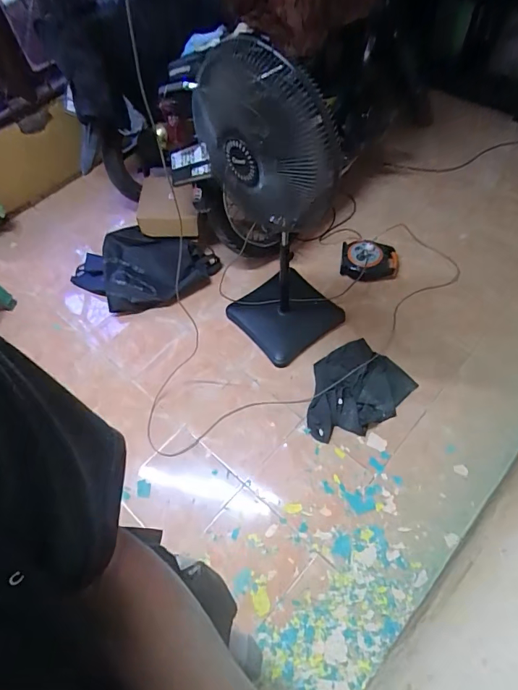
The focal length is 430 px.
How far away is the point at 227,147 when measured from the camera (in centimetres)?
97.4

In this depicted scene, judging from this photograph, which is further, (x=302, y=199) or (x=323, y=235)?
(x=323, y=235)

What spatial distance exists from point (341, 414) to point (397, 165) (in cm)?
136.7

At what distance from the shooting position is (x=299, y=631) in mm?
1189

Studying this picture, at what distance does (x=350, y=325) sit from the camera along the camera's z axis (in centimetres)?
168.0

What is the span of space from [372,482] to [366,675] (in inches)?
19.86

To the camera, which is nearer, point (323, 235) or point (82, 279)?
point (82, 279)

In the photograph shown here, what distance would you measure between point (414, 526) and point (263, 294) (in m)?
1.004

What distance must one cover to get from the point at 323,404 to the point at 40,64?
1.629 meters

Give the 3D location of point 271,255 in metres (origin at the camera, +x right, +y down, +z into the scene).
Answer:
(0.053, -0.371, 1.791)

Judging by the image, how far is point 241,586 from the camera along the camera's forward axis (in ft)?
4.159

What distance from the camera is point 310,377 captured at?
160.2cm

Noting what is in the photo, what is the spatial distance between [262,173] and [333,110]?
101.2cm

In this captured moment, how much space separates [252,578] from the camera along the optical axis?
4.188 ft

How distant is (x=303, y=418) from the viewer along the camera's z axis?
4.991ft

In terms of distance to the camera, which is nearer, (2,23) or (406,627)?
(406,627)

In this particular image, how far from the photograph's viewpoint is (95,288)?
5.862 ft

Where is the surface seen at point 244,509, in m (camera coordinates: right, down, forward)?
(-0.048, 0.527, 1.383)

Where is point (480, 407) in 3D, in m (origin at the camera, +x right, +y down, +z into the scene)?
(0.789, 0.223, 1.541)

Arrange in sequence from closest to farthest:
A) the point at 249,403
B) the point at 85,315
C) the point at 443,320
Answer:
the point at 249,403
the point at 443,320
the point at 85,315

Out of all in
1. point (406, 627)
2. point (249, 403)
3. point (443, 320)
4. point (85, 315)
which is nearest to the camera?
point (406, 627)

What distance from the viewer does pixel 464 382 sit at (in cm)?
160.6

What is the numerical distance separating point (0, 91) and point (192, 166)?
0.905 metres
